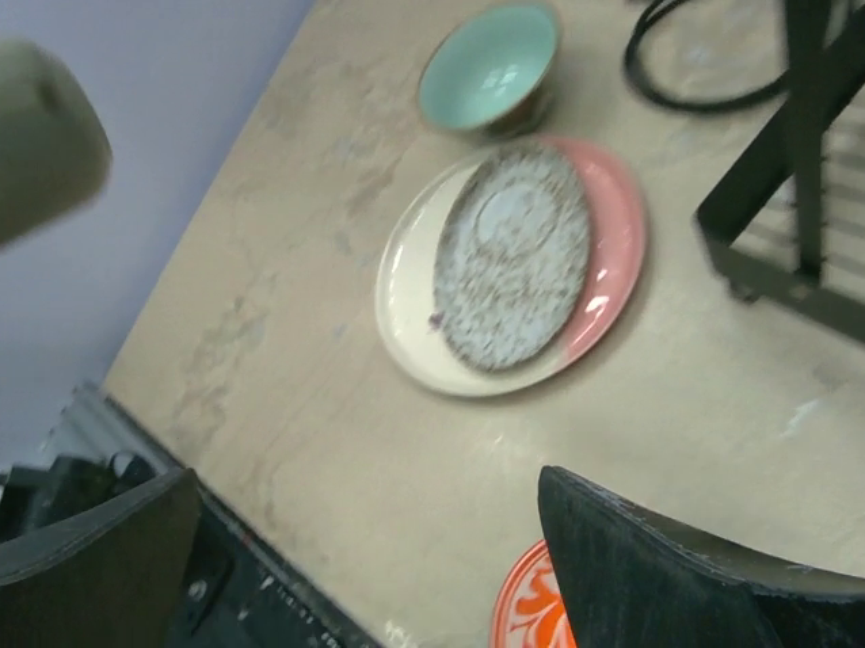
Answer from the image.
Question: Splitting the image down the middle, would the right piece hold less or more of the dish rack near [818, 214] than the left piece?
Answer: more

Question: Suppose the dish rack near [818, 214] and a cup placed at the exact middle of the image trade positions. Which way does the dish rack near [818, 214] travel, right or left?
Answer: left

